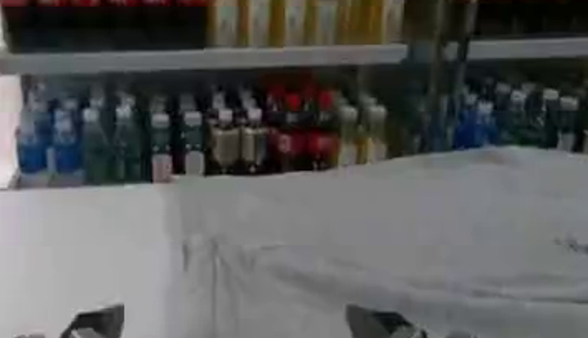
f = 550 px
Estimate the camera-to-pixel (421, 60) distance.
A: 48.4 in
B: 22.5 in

A

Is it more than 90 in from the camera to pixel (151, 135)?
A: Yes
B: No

B

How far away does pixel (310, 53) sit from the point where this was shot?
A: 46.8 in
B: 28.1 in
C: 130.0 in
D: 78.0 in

A

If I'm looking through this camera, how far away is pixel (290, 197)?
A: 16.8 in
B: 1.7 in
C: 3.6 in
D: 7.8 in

A

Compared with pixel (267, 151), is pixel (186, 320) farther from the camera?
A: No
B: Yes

A

